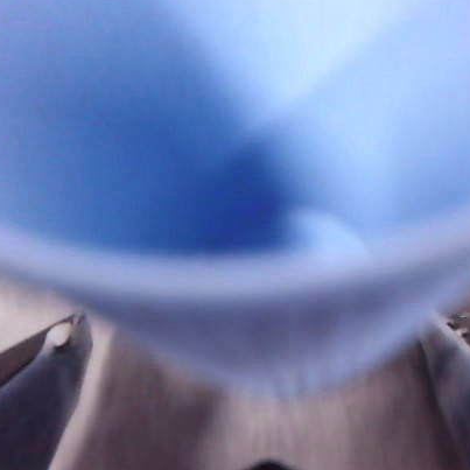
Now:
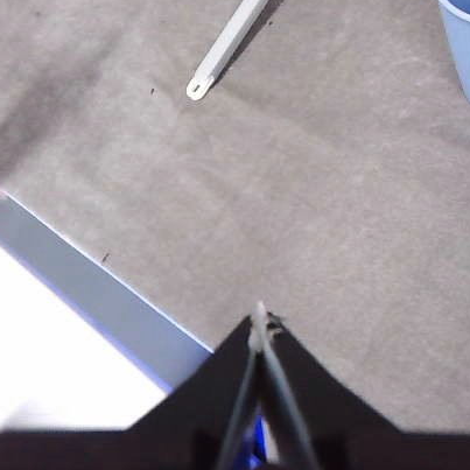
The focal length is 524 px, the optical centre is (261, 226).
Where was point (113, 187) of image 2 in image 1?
out of view
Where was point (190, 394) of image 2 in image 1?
on the gripper
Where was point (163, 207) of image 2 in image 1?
out of view
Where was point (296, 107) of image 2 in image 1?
out of view
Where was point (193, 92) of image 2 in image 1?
out of view
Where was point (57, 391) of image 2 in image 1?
out of view
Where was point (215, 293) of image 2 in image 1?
out of view
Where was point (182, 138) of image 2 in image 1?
out of view
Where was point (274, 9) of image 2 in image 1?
out of view
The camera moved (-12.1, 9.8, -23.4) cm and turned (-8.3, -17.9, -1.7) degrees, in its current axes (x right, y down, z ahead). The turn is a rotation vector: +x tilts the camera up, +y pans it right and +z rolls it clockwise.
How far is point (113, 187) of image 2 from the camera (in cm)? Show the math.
Same point in image 1: out of view, so can't triangulate
Estimated depth ~ 45.4 cm
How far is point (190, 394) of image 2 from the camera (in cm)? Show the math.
Same point in image 1: it moves with the camera, so can't triangulate
Estimated depth ~ 7.9 cm
